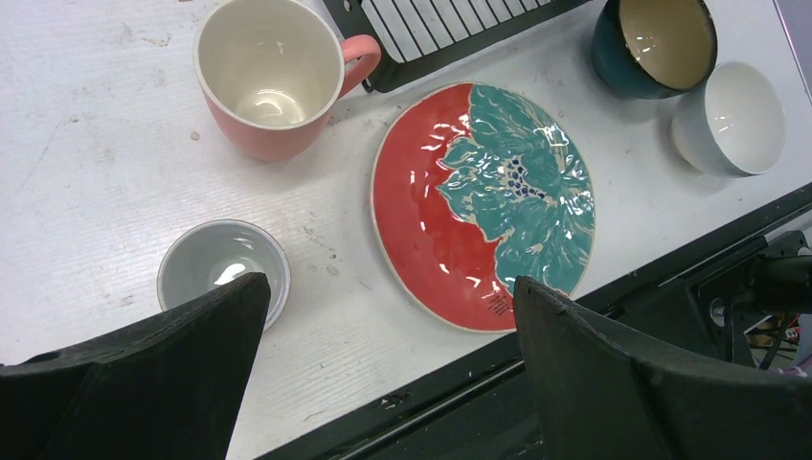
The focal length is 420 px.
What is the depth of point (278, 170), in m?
0.327
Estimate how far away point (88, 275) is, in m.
0.280
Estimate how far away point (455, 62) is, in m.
0.388
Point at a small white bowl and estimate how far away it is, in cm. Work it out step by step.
Pixel: (729, 124)
Endpoints: (691, 163), (775, 91)
Size in the image = √((775 - 691)² + (163 - 91)²) = 111 px
True size ≈ 11.7 cm
Depth = focal length · true size / size in the image = 420 · 11.7 / 111 = 44.3 cm
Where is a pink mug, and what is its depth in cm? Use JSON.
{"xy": [272, 57], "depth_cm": 28.0}
